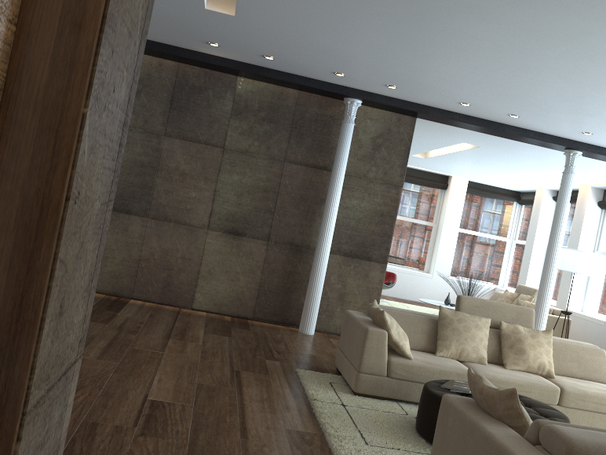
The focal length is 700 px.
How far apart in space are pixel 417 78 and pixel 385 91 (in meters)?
1.02

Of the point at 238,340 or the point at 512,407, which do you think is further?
the point at 238,340

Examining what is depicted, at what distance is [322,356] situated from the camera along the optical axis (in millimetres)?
7215

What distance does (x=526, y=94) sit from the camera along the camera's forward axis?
267 inches

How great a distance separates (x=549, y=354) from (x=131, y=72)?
5.88m

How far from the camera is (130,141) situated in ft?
27.5

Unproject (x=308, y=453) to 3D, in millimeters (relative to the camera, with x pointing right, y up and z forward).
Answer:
(32, -1338, 4133)

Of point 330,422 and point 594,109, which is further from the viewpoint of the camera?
point 594,109

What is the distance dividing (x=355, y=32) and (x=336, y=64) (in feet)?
4.41

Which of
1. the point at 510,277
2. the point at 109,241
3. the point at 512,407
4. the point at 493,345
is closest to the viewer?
the point at 512,407

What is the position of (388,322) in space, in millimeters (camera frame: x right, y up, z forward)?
(705, -784, 5728)

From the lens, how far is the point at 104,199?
1232 mm

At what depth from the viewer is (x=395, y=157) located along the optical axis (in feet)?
28.8

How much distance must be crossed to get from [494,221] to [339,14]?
1181 centimetres

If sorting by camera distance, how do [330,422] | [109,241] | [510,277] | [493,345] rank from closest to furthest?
[330,422], [493,345], [109,241], [510,277]

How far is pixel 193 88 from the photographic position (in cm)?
846

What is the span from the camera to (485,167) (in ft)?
43.1

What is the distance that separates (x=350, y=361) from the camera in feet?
19.8

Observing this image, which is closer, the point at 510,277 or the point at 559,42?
the point at 559,42

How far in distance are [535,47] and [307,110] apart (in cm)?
379

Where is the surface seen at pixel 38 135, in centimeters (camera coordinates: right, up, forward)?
(-35, 12, 94)

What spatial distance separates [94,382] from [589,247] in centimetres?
1045

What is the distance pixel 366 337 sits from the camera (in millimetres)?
5682
